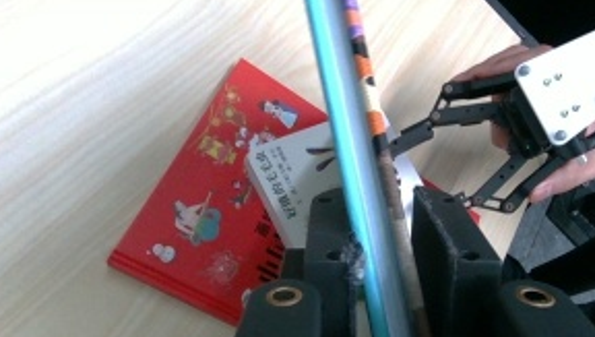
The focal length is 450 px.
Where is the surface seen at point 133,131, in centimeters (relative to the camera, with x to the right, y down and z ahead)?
(-10.8, -2.4, 31.4)

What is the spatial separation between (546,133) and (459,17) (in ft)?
0.840

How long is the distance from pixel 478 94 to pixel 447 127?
98mm

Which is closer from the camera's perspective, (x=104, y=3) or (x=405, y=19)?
(x=104, y=3)

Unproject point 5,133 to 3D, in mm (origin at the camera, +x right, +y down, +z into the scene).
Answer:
(-172, -20, 285)

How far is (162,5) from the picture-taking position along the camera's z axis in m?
0.355

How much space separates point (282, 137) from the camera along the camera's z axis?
342 millimetres

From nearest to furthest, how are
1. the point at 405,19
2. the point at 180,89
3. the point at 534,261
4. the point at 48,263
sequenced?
1. the point at 48,263
2. the point at 180,89
3. the point at 405,19
4. the point at 534,261

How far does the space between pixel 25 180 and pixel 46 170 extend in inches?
0.48

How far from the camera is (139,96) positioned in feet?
1.062

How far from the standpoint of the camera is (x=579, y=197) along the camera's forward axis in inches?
56.40

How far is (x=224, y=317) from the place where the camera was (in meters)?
0.285

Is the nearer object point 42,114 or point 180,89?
point 42,114

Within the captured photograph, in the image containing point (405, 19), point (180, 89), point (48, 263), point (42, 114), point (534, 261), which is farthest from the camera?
point (534, 261)

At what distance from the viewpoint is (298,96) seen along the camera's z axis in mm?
360

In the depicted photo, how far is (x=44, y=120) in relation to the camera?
0.969ft

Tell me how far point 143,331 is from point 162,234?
0.193 ft

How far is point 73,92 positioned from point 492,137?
0.303 m

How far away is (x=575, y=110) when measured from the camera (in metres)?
0.258

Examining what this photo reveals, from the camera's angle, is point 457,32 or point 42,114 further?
point 457,32

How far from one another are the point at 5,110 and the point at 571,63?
1.113 feet

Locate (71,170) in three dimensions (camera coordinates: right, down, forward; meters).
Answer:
(-0.138, 0.002, 0.291)

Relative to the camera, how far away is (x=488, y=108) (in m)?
0.314
